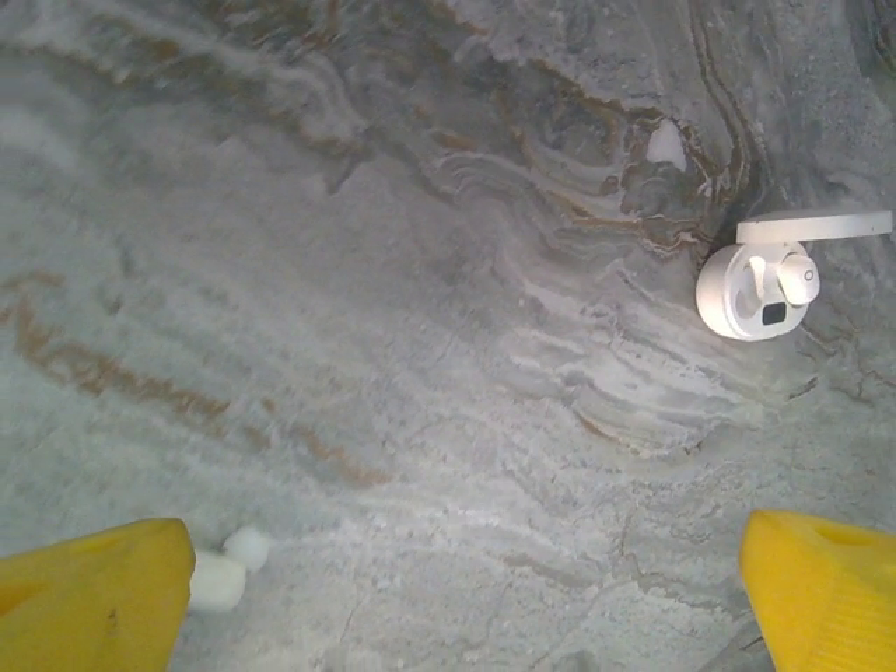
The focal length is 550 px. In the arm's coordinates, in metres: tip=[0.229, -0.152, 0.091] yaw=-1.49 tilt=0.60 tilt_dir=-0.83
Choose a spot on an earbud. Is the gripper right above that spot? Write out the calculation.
Earbud: pixel (798, 272)
Spot straight below the gripper: (335, 433)
Gap right in the image ≈ 0.183 m
Gap up in the image ≈ 0.048 m
Image right, in the arm's axes = (cos(yaw), sin(yaw)) = (cos(-1.49), sin(-1.49)) = (0.081, -0.997)
Image up, in the arm's axes = (-sin(yaw), cos(yaw)) = (0.997, 0.081)
Move = gap right × image right + gap up × image up = 0.183 × (0.081, -0.997) + 0.048 × (0.997, 0.081) = (0.063, -0.179) m
New position = tip + move = (0.229, -0.152) + (0.063, -0.179) = (0.292, -0.331) m
Length of the move = √(0.063² + (-0.179)²) = 0.190 m
Lined up (within 0.02 m)? 0.190 ≥ 0.02, so no
